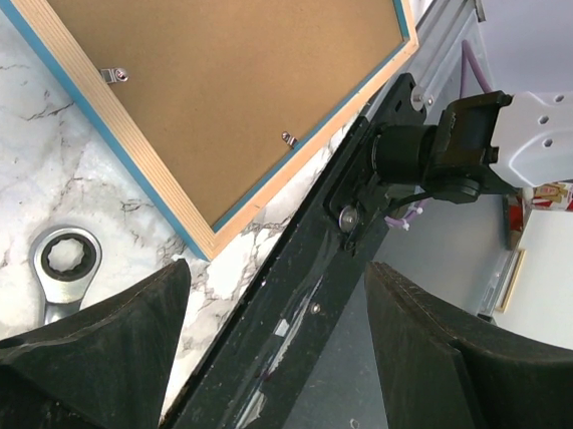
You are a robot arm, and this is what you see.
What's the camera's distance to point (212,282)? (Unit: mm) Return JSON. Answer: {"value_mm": 310}
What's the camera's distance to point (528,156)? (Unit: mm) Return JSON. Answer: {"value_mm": 281}
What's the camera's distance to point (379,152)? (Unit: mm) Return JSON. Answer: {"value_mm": 405}
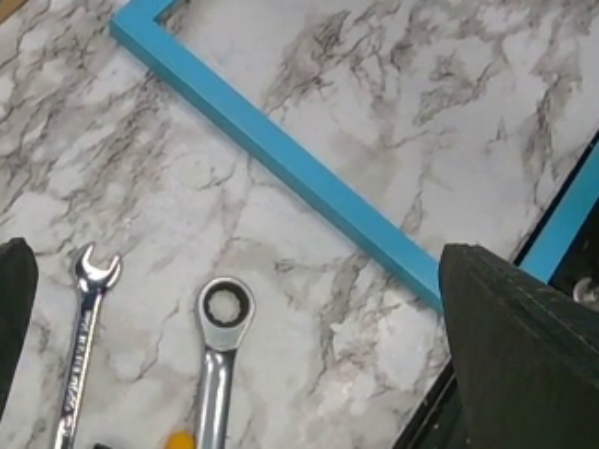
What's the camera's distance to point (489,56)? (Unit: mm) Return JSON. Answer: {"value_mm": 560}
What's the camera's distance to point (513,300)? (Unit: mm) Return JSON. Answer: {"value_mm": 111}
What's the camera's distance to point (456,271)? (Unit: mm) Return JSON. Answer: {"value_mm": 140}
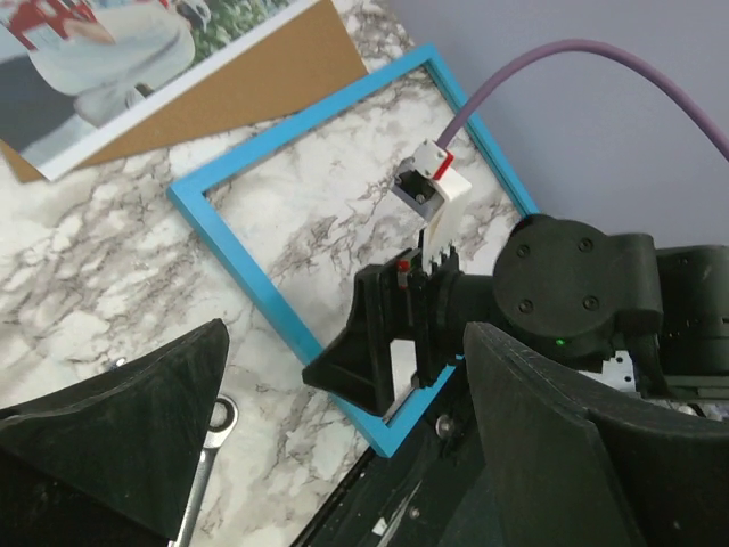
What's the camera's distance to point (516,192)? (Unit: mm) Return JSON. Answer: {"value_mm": 672}
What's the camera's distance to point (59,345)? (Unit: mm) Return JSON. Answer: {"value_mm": 341}
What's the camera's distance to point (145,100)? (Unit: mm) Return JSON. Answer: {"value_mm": 416}
